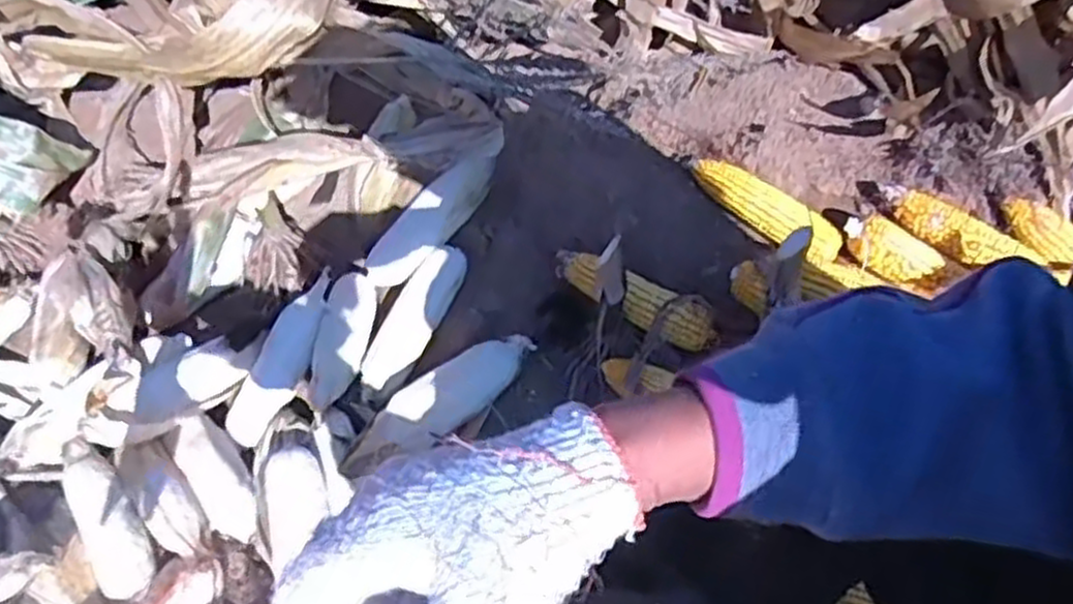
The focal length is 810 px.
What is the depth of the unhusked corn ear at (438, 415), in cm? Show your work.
Edges: (343, 461), (537, 347)
Physical size ≈ 23.2 cm
Size in the image = √((537 - 343)² + (461 - 347)²) = 225 px
Depth = focal length · physical size / size in the image = 810 · 23.2 / 225 = 83.5 cm
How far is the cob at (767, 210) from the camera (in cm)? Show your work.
Edges: (691, 164), (838, 255)
Physical size ≈ 19.3 cm
Size in the image = √((838 - 691)² + (255 - 164)²) = 173 px
Depth = focal length · physical size / size in the image = 810 · 19.3 / 173 = 90.4 cm
